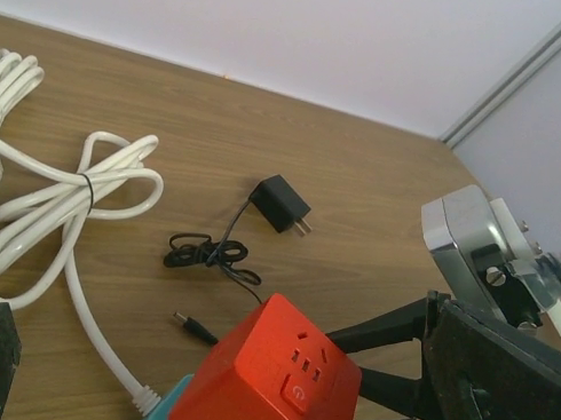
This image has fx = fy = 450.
> how long the black plug at (279, 204) is?
2.8 inches
> For my lab report, what is the width of the black plug at (279, 204)?
1.5 inches
> Give the depth of the bench at (369, 167) relative to the camera.
24.7 inches
> Say how far the bench at (369, 167) is from the black plug at (279, 204).
10.1 inches
> Depth to the black plug at (279, 204), please.
16.7 inches
